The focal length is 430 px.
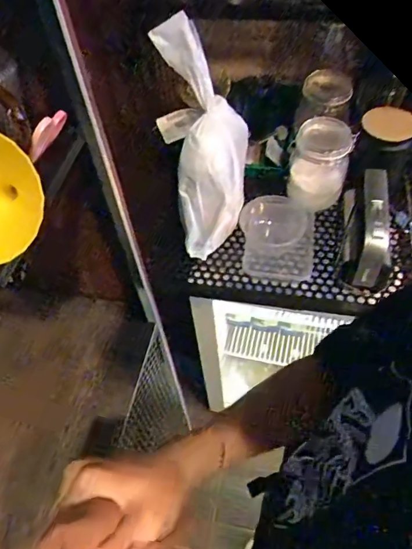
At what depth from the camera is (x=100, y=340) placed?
76.9 centimetres

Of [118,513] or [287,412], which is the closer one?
[118,513]

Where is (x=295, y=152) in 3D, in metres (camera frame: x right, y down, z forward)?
(0.170, -0.231, 0.822)

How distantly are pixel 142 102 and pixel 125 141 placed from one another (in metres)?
0.106

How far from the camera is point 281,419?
20.70 inches

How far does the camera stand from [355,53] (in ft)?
2.848

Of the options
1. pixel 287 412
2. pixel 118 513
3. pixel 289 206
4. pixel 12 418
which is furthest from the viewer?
pixel 289 206

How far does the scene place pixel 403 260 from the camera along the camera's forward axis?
824 mm

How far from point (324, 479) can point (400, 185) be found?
637mm

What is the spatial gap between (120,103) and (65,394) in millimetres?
514

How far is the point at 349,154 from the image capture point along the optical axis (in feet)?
2.561

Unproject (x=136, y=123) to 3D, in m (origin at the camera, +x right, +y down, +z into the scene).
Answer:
(-0.124, -0.266, 0.765)

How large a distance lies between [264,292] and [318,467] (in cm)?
36.6

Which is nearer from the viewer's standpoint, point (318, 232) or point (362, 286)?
point (362, 286)

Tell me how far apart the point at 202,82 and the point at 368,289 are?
43.8 centimetres

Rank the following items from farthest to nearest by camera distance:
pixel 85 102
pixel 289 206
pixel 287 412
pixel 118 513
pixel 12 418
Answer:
pixel 289 206, pixel 12 418, pixel 287 412, pixel 85 102, pixel 118 513

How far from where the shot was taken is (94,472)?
0.310 m

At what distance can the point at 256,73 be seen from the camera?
1075 millimetres

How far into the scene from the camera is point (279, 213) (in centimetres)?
82.2

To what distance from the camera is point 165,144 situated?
797 mm

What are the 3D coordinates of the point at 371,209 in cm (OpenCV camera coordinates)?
(27.0, -10.6, 70.8)

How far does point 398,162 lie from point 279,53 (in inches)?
15.17
